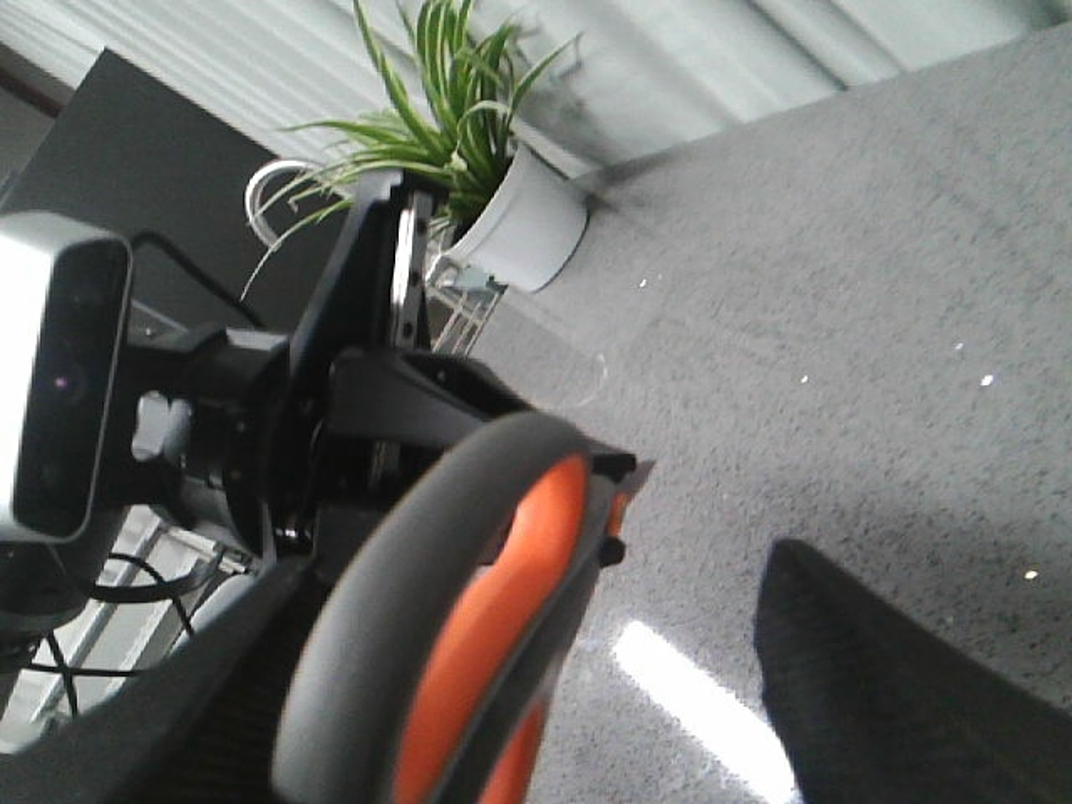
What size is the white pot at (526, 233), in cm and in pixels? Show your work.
Actual size ~ 15.0 cm
Edge pixels: (493, 274), (562, 177)
Apparent size = sqrt((562 - 493)**2 + (274 - 177)**2) = 119 px
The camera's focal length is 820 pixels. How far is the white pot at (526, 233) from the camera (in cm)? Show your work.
Depth = focal length * actual size / apparent size = 820 * 15.0 / 119 = 103.4 cm
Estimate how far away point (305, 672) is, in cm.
7.1
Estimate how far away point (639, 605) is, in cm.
57.1
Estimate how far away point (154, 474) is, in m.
0.242
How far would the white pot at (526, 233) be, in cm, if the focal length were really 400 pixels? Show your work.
Depth = focal length * actual size / apparent size = 400 * 15.0 / 119 = 50.4 cm
